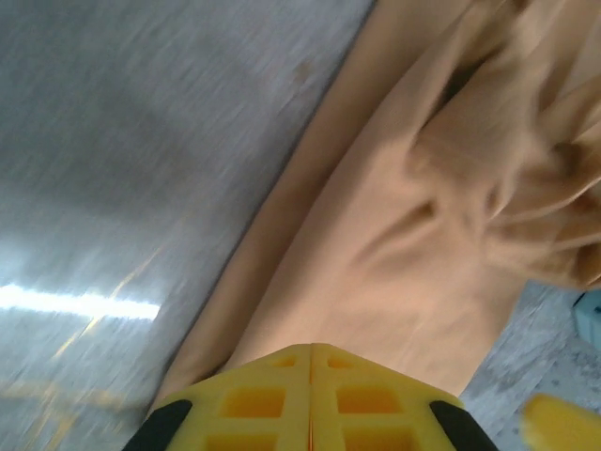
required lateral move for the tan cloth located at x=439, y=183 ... right
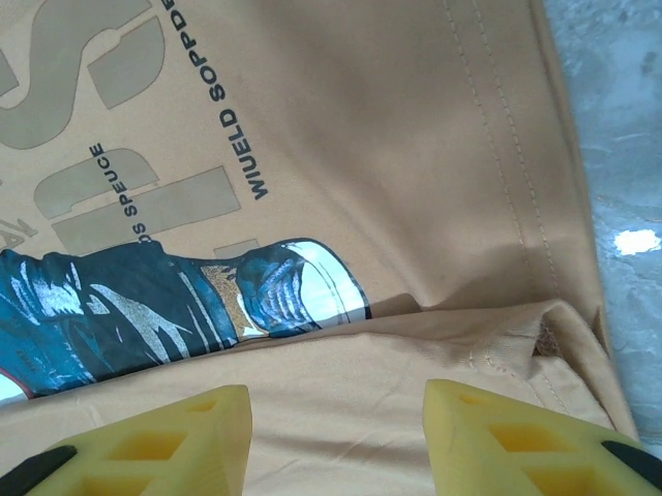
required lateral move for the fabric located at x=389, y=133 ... right
